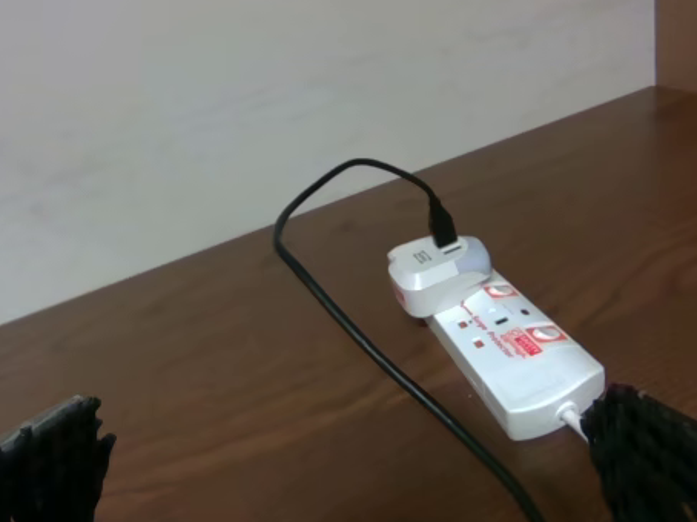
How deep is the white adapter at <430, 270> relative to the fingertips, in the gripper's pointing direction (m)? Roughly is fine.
Still 0.24 m.
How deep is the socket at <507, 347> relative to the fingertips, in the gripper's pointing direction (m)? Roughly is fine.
Still 0.18 m.
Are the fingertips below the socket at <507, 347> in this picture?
Yes.
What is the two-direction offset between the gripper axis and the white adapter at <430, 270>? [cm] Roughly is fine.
Move the gripper 7 cm to the right and 8 cm down.
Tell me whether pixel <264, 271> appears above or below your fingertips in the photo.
Pixel <264, 271> appears above the fingertips in the photo.
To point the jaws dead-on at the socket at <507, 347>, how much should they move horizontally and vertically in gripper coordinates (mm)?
Aligning the claw with the socket at <507, 347> in the gripper's frame takes 105 mm to the right and 102 mm down.
